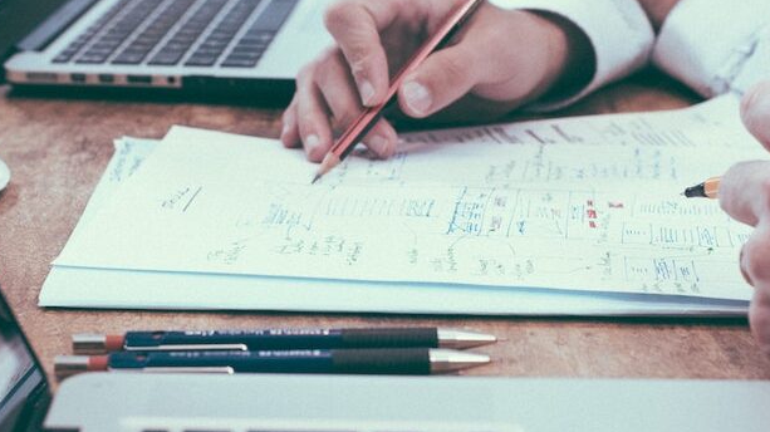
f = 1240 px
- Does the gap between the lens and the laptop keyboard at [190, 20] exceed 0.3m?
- Yes.
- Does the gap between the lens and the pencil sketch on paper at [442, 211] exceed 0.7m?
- No.
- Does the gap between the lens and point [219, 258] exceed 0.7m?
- No.
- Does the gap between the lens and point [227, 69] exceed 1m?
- No.
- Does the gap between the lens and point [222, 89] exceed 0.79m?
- No.
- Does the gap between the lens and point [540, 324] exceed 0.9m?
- No.
